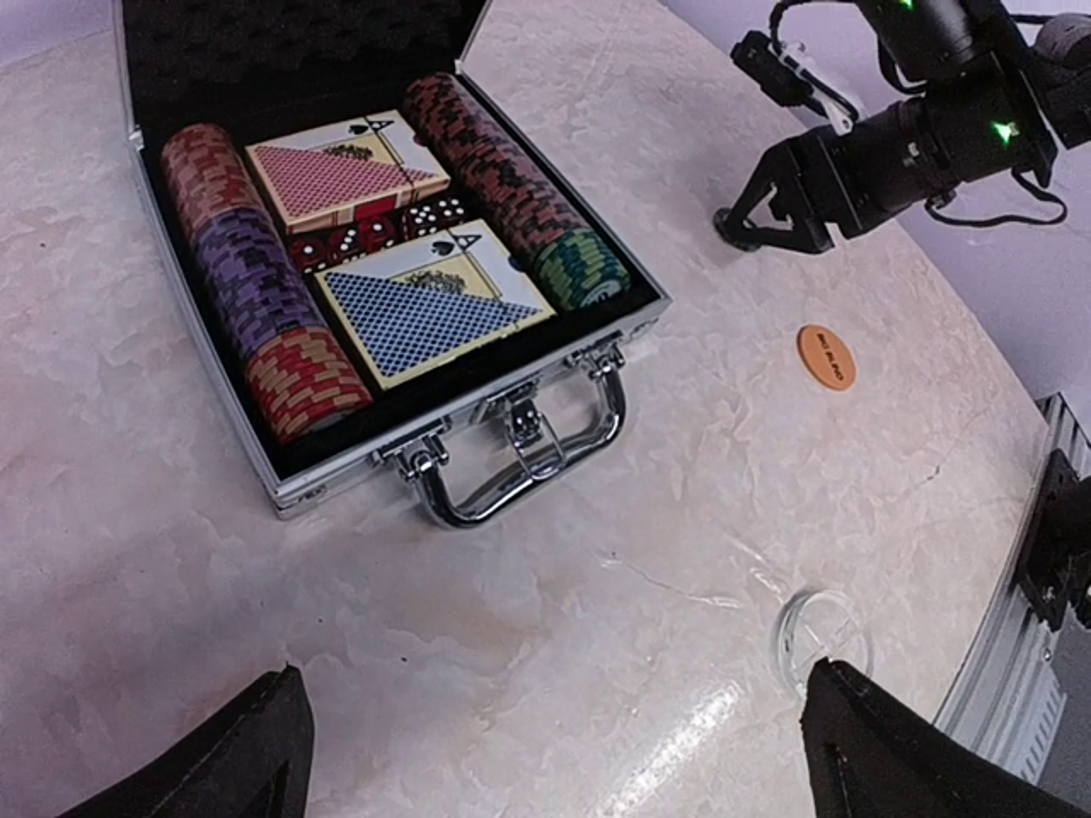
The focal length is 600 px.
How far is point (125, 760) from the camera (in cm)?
15.0
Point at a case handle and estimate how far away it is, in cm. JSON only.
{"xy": [529, 426], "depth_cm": 24.7}
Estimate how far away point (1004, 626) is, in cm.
31.3
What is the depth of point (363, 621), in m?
0.207
